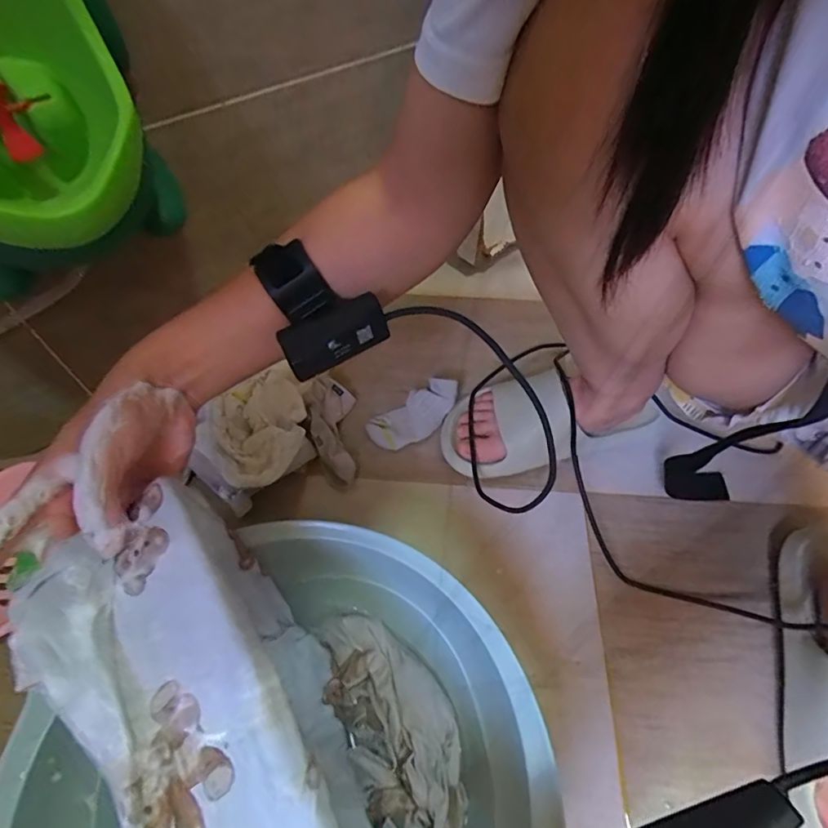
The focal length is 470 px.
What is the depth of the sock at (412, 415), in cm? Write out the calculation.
Edges: (373, 442), (457, 381)
Physical size ≈ 11.9 cm
Size in pixels = √((457 − 373)² + (442 − 381)²) = 104 px
Depth = focal length × physical size / size in pixels = 470 × 11.9 / 104 = 53.8 cm
